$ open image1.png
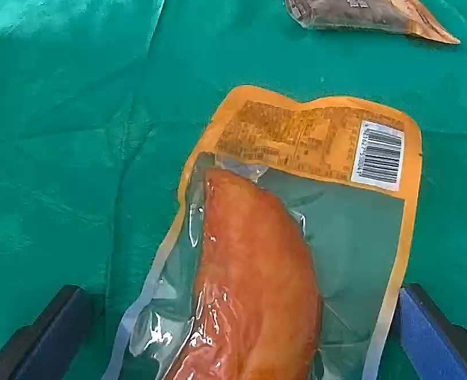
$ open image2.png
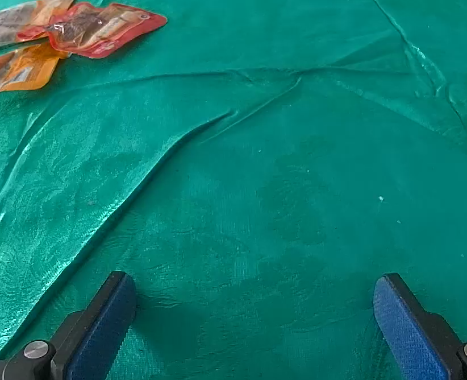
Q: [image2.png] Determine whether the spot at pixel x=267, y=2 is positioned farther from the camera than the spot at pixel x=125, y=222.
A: yes
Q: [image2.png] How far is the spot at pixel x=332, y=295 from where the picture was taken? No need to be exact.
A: around 12 cm
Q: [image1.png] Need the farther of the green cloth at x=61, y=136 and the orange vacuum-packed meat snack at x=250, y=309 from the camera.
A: the green cloth
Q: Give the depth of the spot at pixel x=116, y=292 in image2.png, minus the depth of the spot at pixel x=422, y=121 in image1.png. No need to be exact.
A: -5 cm
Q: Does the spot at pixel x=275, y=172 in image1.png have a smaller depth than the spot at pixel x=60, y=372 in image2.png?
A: no
